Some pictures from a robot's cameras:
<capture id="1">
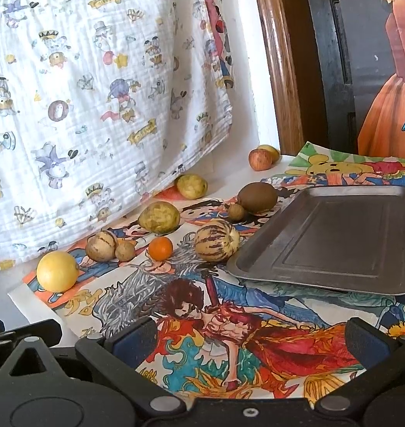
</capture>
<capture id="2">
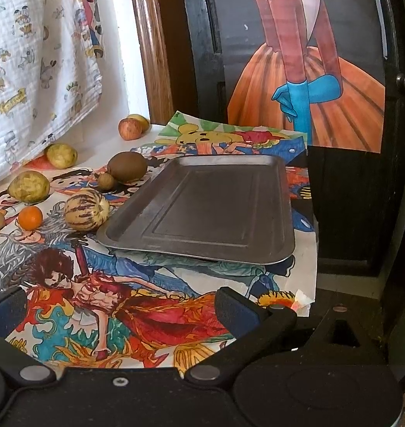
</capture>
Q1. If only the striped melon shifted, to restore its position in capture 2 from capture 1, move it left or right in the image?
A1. left

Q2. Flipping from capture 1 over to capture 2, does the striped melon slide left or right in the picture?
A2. left

